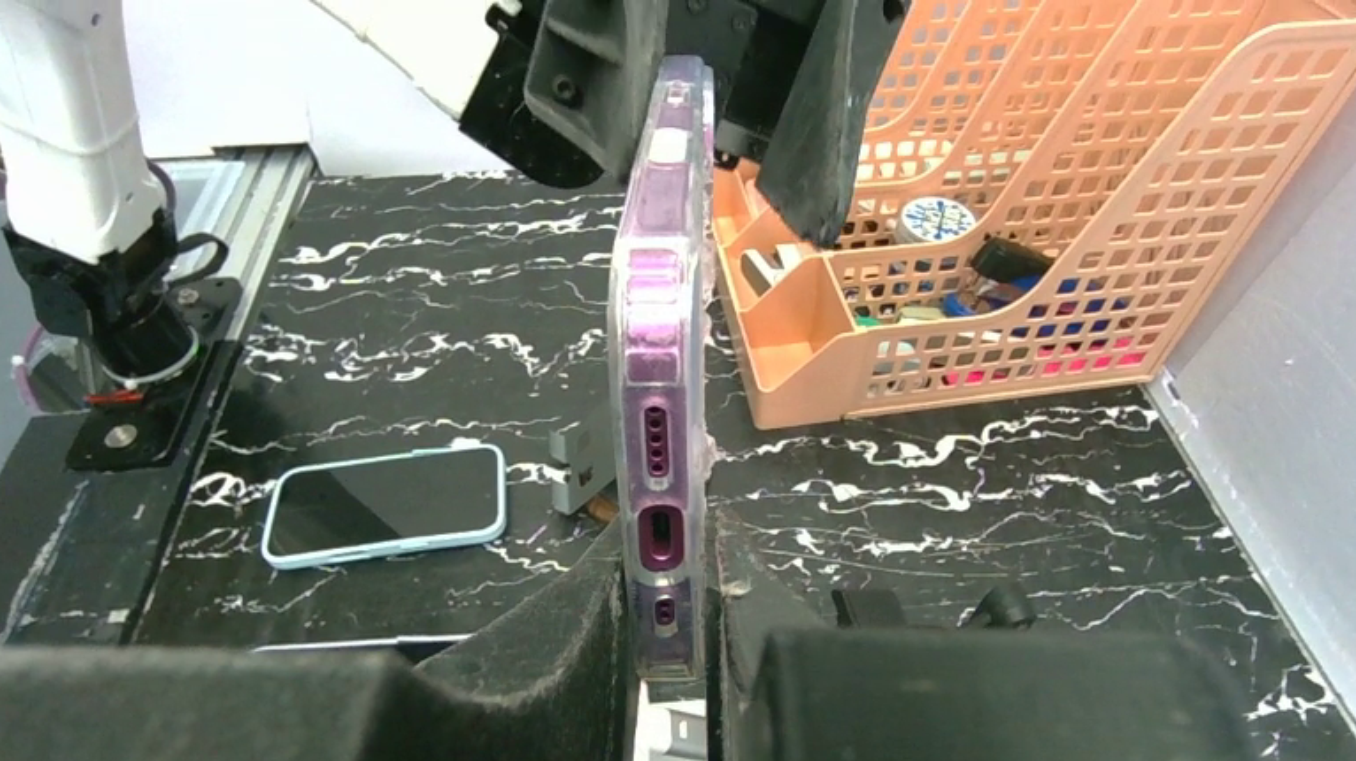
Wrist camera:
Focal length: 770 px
Prompt: If each half of the frame held a separate inventory, which half's inventory, left or right, would be missing the phone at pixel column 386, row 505?
Response: Right.

Prompt: Sweeping sideways from the photo's centre, which direction gets you to the phone before you hit the edge, right or left?
Response: Left.

